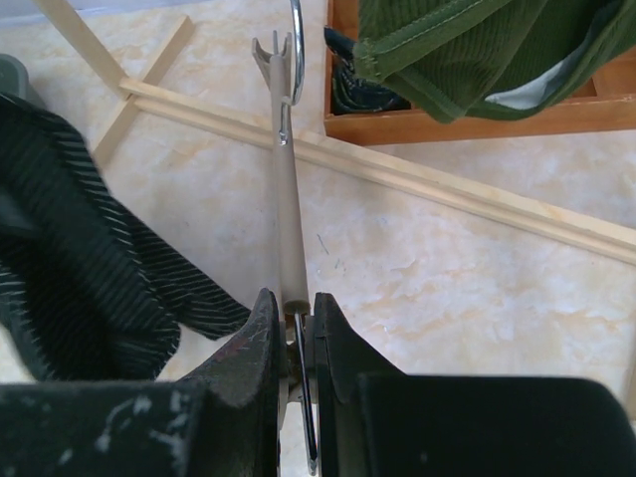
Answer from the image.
[INFO] pixel (239, 364) camera range: 8.3 centimetres
[INFO] depth reading for pixel (255, 345): 9.4 centimetres
[INFO] pixel (577, 335) to pixel (60, 233) depth separation: 14.4 centimetres
[INFO] pixel (608, 224) vs pixel (226, 47) nearer camera: pixel (608, 224)
[INFO] range pixel (577, 335) to pixel (608, 224): 9.7 centimetres
[INFO] camera-to-pixel (348, 334) distance: 10.3 centimetres
